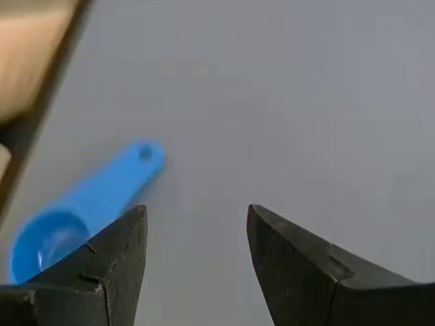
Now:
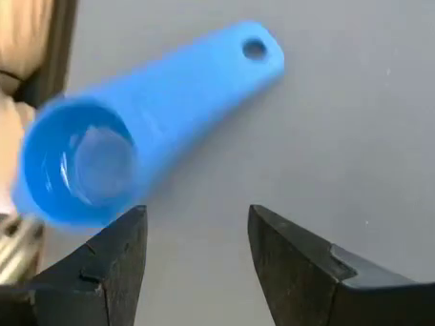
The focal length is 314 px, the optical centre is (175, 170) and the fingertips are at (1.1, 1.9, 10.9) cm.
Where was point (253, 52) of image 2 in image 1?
[144, 156]
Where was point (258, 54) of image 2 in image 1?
[148, 156]
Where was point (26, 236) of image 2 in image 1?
out of view
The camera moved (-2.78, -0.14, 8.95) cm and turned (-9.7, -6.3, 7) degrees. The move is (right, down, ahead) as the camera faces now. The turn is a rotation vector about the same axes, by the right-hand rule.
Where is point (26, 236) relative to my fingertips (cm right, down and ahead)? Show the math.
Same point in image 1: out of view, so can't triangulate
Depth ≈ 16.1 cm
Right of the camera = (x - centre x) * depth / focal length = (26 - 175) * 16.1 / 314 = -7.6 cm
Down from the camera = (y - centre y) * depth / focal length = (236 - 170) * 16.1 / 314 = 3.4 cm
From the fingertips = (right, down, depth) - fingertips = (-7.6, 3.4, 16.1) - (1.1, 1.9, 10.9) = (-8.7, 1.5, 5.2) cm
Between the fingers? no
